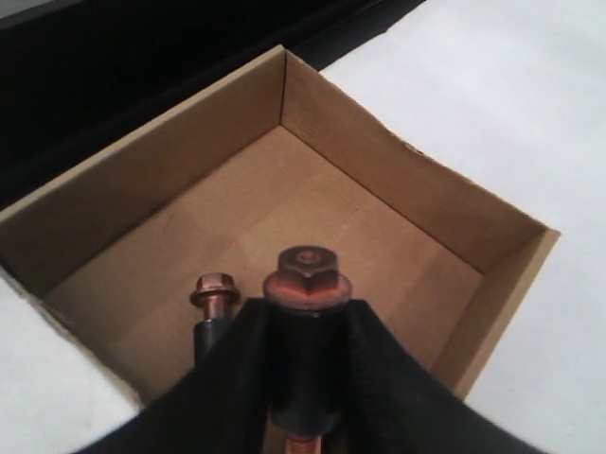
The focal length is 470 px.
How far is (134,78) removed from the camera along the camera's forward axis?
0.840ft

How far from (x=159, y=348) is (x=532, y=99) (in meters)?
0.276

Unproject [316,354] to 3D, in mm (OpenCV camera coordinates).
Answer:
(3, 33, 103)

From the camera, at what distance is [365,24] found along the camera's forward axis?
13.29 inches

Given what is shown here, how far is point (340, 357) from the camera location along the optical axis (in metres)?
0.107

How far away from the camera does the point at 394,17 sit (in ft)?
1.138

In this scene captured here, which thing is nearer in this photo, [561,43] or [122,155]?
[122,155]

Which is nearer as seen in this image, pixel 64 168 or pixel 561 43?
pixel 64 168

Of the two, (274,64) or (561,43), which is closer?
(274,64)

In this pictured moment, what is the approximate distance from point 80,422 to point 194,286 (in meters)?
0.064

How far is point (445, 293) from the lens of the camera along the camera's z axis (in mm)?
221

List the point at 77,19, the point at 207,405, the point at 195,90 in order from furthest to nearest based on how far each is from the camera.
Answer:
the point at 195,90, the point at 77,19, the point at 207,405

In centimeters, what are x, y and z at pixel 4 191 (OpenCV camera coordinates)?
(-13.5, -0.7, 21.3)

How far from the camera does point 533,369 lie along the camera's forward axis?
210 millimetres

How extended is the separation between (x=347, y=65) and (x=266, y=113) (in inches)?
3.42

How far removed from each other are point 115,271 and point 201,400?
0.470ft

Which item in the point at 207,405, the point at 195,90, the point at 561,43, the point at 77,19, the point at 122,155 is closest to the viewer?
the point at 207,405

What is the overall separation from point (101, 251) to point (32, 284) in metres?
0.029

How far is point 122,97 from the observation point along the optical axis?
0.839ft

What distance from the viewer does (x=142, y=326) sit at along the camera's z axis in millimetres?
190

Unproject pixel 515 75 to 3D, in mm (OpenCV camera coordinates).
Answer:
(146, -91, 325)

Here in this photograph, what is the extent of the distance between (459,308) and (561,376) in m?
0.051

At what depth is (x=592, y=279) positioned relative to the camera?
24.1 cm
